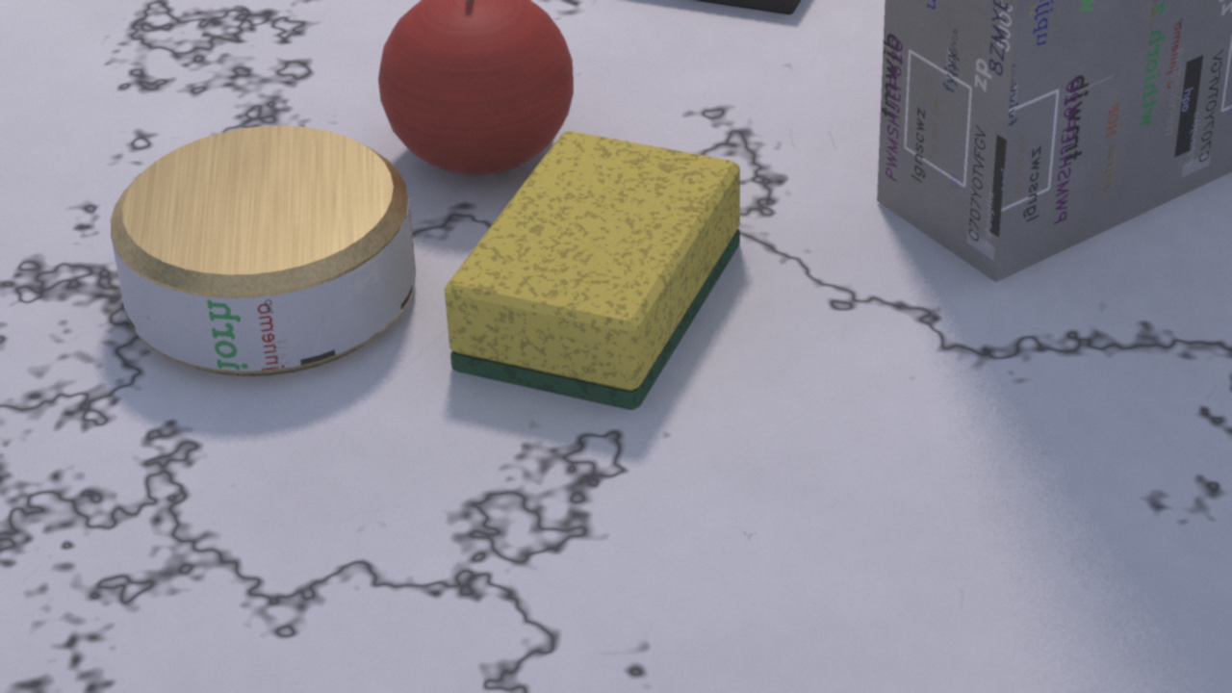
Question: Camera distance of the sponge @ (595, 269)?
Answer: 66.0 cm

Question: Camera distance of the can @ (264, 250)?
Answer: 66.3 cm

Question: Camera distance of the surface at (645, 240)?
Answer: 67.1 cm

